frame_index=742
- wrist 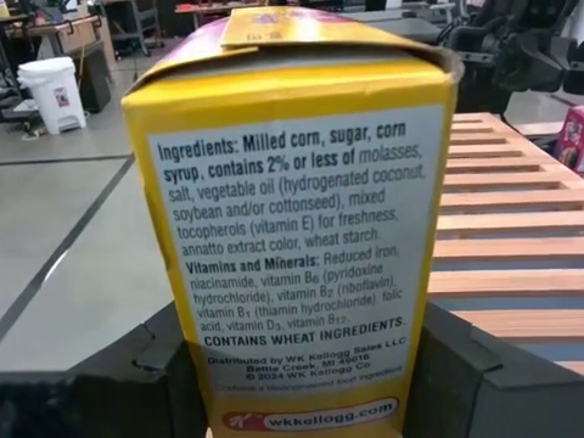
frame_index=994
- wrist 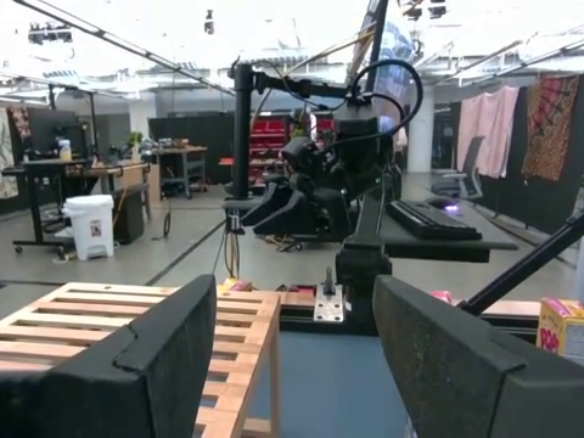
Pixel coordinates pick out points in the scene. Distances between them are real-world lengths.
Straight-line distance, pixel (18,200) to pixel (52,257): 7.7 feet.
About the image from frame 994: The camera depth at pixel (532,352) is 0.2 feet.
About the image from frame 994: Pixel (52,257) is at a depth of 12.4 feet.
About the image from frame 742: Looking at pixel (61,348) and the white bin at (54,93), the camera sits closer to pixel (61,348).
